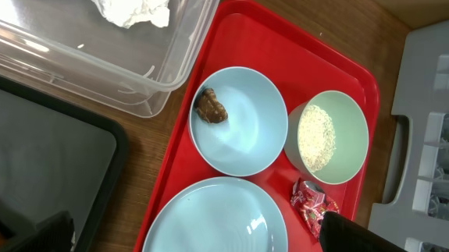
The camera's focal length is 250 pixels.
Q: camera to the big blue plate at (x=217, y=234) distance pls
(A) 70 millimeters
(B) 148 millimeters
(C) 311 millimeters
A: (C) 311 millimeters
Q: How far are you from the small blue bowl at (x=240, y=143)? Measure from the fingertips.
(A) 848 millimeters
(B) 446 millimeters
(C) 124 millimeters
(D) 235 millimeters
A: (D) 235 millimeters
Q: Looking down the gripper's axis, how far ahead of the tips is the pale green bowl at (x=333, y=101)?
(A) 259 millimeters
(B) 1116 millimeters
(C) 537 millimeters
A: (A) 259 millimeters
Q: To point the jaws dead-on at the big blue plate at (x=217, y=234), how much should they move horizontally and vertically in the gripper's own frame?
(A) right: 22 millimeters, down: 175 millimeters
(B) left: 22 millimeters, down: 175 millimeters
(C) right: 22 millimeters, up: 175 millimeters
(D) left: 22 millimeters, up: 175 millimeters
A: (A) right: 22 millimeters, down: 175 millimeters
